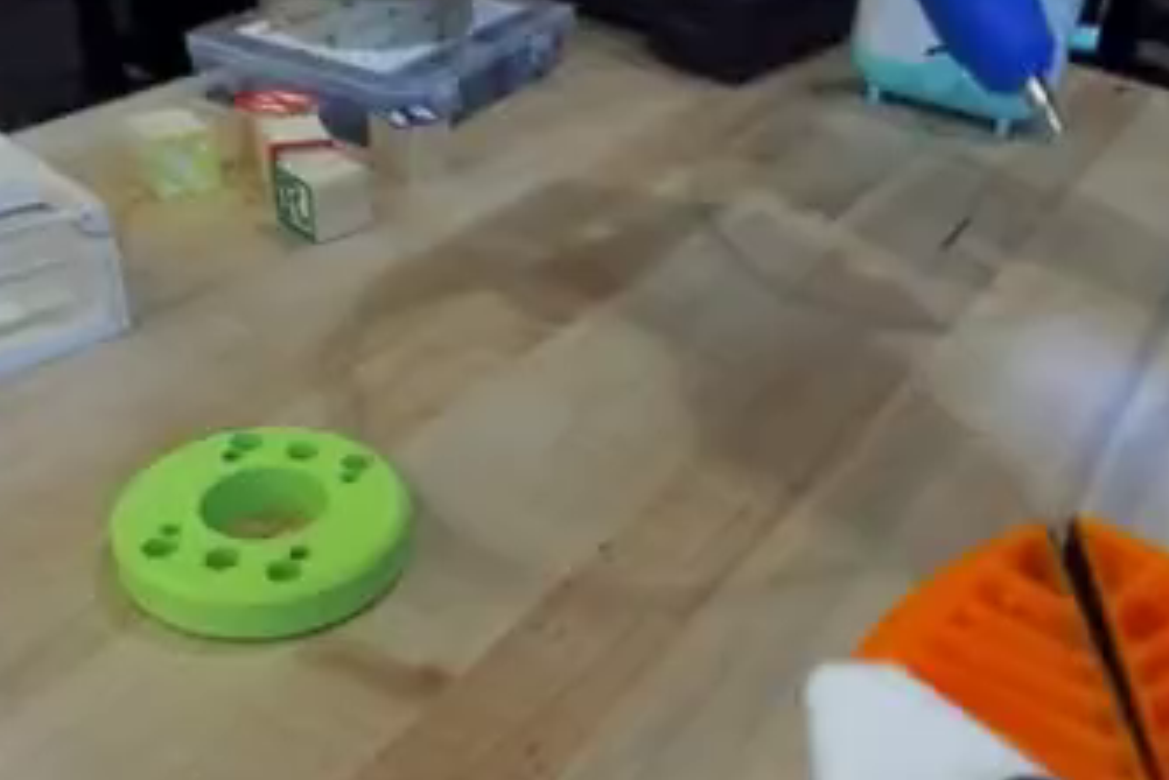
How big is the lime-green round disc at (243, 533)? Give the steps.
Physical span ≈ 8.7 cm
Edges: (110, 533), (407, 533)
Span in the image = 407 - 110 = 297 px
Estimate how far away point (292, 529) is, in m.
0.417
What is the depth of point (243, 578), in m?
0.374
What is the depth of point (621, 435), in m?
0.488
